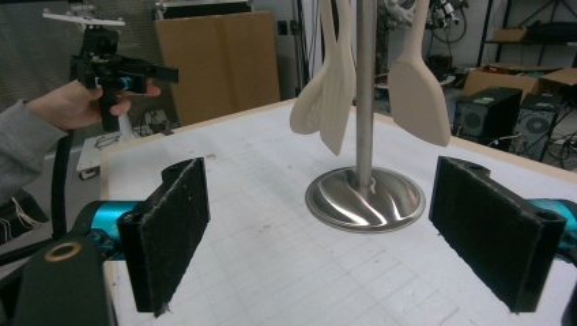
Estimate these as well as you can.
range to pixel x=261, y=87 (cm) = 211.6
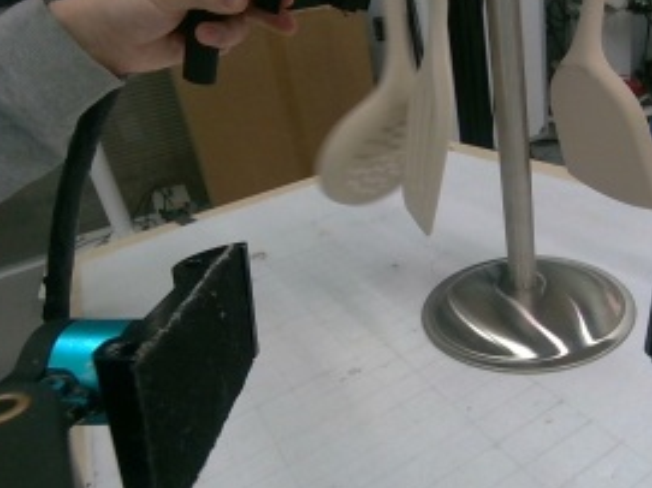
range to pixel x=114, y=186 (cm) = 230.0
